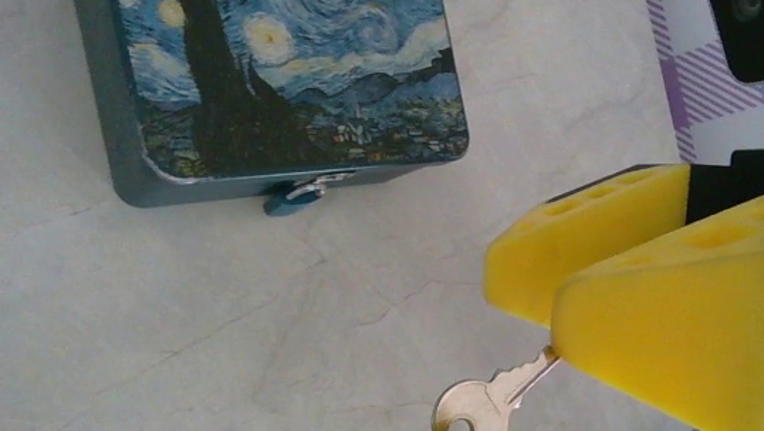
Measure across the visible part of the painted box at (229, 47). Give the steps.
True size ~ 17.9 cm
Endpoints: (89, 63), (446, 24)
Size in pixels = sqrt((446 - 89)**2 + (63 - 24)**2) = 359 px
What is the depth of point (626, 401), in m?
0.525
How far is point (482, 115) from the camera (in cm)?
43.7
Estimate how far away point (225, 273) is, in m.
0.297
